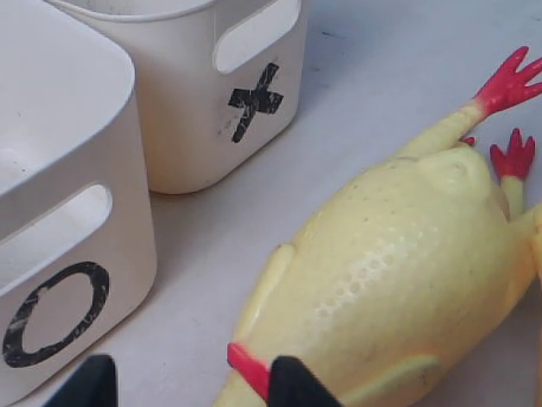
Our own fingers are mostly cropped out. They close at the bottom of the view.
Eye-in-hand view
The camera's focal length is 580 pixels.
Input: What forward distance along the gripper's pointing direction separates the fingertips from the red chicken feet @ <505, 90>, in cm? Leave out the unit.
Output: 20.6
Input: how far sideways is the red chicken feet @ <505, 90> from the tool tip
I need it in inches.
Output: right 6.3
